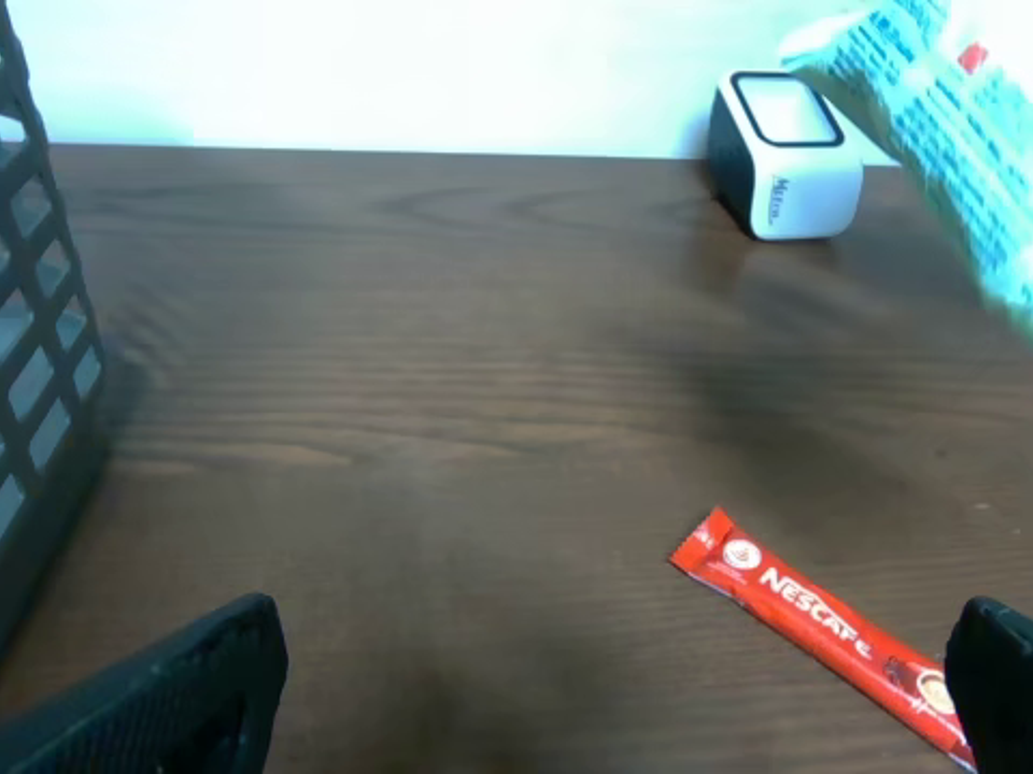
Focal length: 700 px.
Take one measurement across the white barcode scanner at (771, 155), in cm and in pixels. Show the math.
True size ≈ 11.4 cm
Endpoints: (709, 155), (859, 155)
Size in the image = 859 − 709 = 150 px
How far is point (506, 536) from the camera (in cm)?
29.0
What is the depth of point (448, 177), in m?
0.541
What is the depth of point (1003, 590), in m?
0.295
